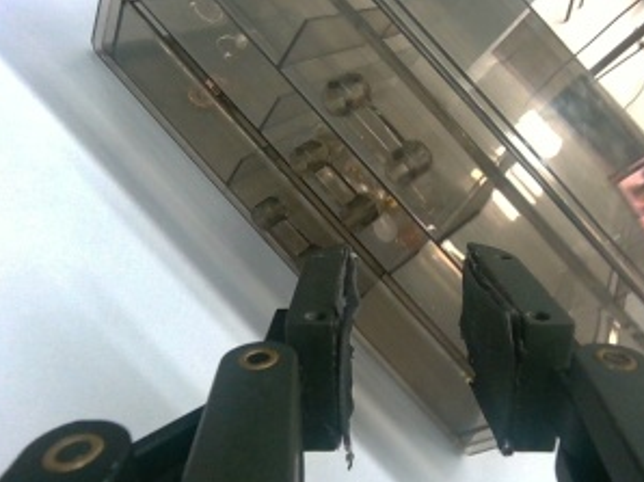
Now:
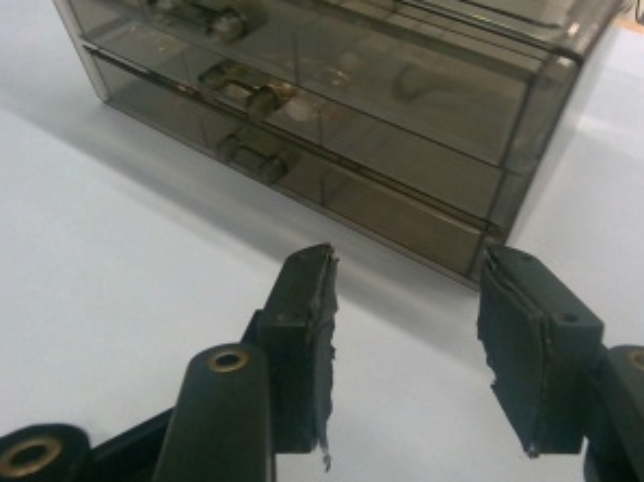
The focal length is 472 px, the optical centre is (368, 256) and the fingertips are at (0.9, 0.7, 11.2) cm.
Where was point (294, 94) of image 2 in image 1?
[387, 207]
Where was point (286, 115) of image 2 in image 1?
[372, 233]
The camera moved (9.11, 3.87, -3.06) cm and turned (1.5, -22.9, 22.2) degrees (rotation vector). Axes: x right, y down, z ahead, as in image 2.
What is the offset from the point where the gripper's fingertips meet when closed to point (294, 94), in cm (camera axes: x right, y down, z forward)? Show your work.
Same point in image 1: (387, 207)
Lens distortion: small
Corrected for the turn = (387, 207) rotated by (-1.5, 22.9, -22.2) degrees = (564, 173)
Disparity in x = 564 − 294 = 270 px
Pixels from centre = 564 − 368 = 196 px
Depth = (focal length × move right − pixels from centre × move ahead) ÷ disparity = (472 × 9.11 − 196 × (-3.06)) ÷ 270 = (4299.92 − (-599.76)) ÷ 270 = 4899.68 ÷ 270 = 18.1 cm
Right of the camera = (x − centre x) × depth ÷ focal length = (294 − 368) × 18.1 ÷ 472 = -2.8 cm
Down from the camera = (y − centre y) × depth ÷ focal length = (94 − 256) × 18.1 ÷ 472 = -6.2 cm
Offset = (right, down, depth) − fingertips = (-2.8, -6.2, 18.1) − (0.9, 0.7, 11.2) = (-3.7, -6.9, 6.9) cm
Between the fingers? no
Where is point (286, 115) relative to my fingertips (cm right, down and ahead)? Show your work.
Same point in image 1: (372, 233)
Lens distortion: small
Corrected for the turn = (372, 233) rotated by (-1.5, 22.9, -22.2) degrees = (559, 205)
Disparity in x = 559 − 286 = 273 px
Pixels from centre = 559 − 368 = 191 px
Depth = (focal length × move right − pixels from centre × move ahead) ÷ disparity = (472 × 9.11 − 191 × (-3.06)) ÷ 273 = (4299.92 − (-584.46)) ÷ 273 = 4884.38 ÷ 273 = 17.9 cm
Right of the camera = (x − centre x) × depth ÷ focal length = (286 − 368) × 17.9 ÷ 472 = -3.1 cm
Down from the camera = (y − centre y) × depth ÷ focal length = (115 − 256) × 17.9 ÷ 472 = -5.3 cm
Offset = (right, down, depth) − fingertips = (-3.1, -5.3, 17.9) − (0.9, 0.7, 11.2) = (-4.0, -6.0, 6.7) cm
Between the fingers? no
